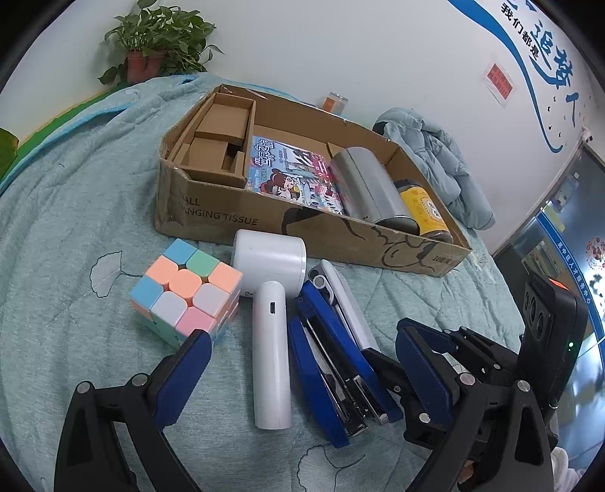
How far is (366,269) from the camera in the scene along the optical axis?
11.52 inches

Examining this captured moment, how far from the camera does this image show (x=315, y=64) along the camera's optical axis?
697 millimetres

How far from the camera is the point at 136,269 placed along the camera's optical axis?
6.80 inches

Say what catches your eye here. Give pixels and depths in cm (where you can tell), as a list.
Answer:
- cardboard box (340,235): 23.8 cm
- comic book (299,174): 29.6 cm
- grey cylinder (371,189): 26.7 cm
- teal quilt (76,189)
- yellow-labelled jar (424,212): 28.6 cm

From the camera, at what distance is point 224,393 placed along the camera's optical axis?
0.479ft

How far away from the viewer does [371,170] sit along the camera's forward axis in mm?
288

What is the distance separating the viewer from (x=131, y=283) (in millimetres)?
163

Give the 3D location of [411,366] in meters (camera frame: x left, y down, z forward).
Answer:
(-0.048, 0.046, 0.087)

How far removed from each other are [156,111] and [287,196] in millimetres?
407

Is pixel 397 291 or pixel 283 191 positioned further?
pixel 397 291

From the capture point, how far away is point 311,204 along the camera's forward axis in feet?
0.868

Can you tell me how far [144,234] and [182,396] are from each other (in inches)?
7.37

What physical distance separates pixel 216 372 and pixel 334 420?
9.6 cm

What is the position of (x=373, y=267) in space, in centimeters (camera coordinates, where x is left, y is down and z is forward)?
(-9.4, 0.6, 30.1)

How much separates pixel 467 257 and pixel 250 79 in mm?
994

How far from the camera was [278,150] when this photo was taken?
0.316 meters

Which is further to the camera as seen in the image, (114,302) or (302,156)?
(302,156)

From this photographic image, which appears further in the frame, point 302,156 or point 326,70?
point 326,70
